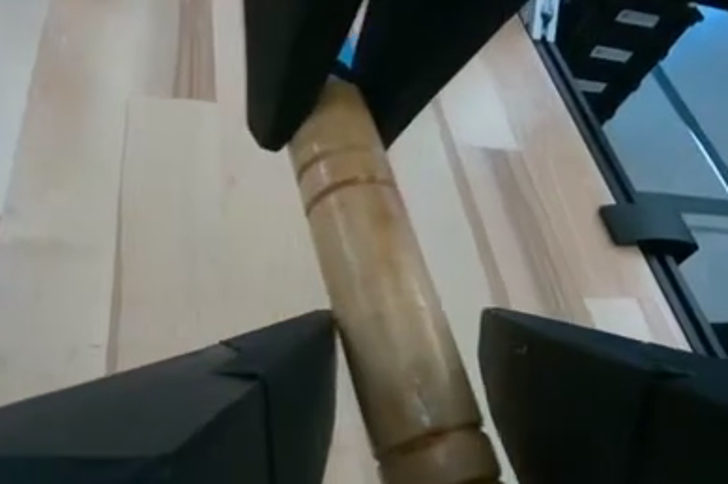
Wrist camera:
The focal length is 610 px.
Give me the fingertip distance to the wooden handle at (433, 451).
Measured at the fingertips, my distance to the wooden handle at (433, 451) is 1.1 in.

